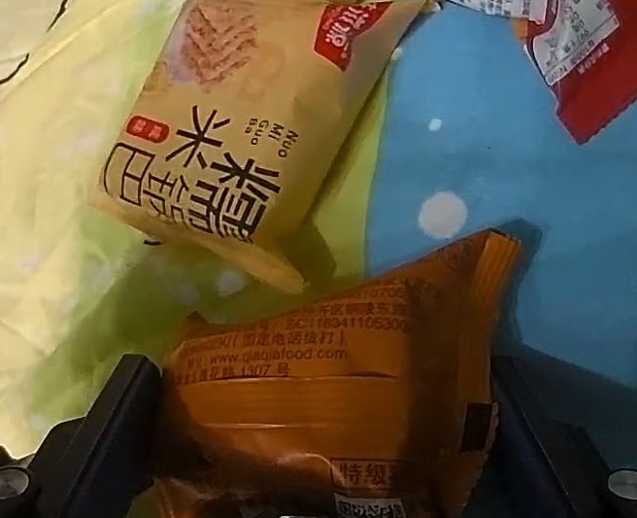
[INFO] distance camera to point (96, 9): 245 millimetres.
[INFO] farther from camera (point (62, 500) vs point (3, 192)): Point (3, 192).
[INFO] estimated depth of point (135, 436): 99 millimetres.
[INFO] sensor-to-point (43, 66) distance: 258 millimetres.
[INFO] depth reading for point (316, 363): 95 millimetres.
[INFO] depth of point (71, 433): 90 millimetres.
[INFO] Euclidean point (316, 363)–point (62, 500): 45 millimetres.
